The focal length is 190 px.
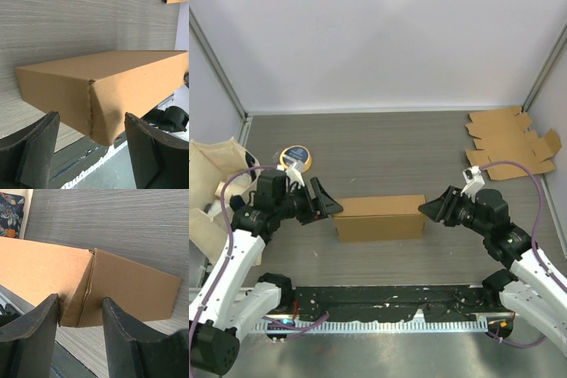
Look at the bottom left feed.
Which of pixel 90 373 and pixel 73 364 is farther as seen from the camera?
pixel 73 364

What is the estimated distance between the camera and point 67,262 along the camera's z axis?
0.494 feet

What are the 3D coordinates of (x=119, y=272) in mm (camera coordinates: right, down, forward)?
(20, -9, 160)

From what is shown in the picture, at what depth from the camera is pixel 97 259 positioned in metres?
0.14

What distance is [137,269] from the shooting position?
0.18 metres

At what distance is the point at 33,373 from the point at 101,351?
0.938ft

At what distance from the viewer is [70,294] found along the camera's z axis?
136 millimetres

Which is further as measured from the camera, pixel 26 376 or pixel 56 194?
pixel 56 194

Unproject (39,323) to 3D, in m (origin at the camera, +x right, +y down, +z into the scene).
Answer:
(-0.026, 0.019, 0.089)

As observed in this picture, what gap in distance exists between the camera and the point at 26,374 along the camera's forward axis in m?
0.07

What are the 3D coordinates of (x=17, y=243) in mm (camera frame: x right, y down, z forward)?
(-92, -48, 217)

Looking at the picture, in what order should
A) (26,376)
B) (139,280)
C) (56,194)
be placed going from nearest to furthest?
(26,376)
(139,280)
(56,194)

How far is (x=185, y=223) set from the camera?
10.53 inches

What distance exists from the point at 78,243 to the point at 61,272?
27.8 centimetres

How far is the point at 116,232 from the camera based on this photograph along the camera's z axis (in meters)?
0.35

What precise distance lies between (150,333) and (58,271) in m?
0.10

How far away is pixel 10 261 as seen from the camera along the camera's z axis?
0.21 metres

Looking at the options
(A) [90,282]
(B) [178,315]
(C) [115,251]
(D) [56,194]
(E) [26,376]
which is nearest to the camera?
(E) [26,376]

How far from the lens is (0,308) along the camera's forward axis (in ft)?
2.01

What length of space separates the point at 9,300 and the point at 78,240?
374 millimetres

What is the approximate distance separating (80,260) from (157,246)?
0.19 metres

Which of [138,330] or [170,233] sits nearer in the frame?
[138,330]

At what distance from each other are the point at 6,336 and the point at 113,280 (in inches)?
4.07
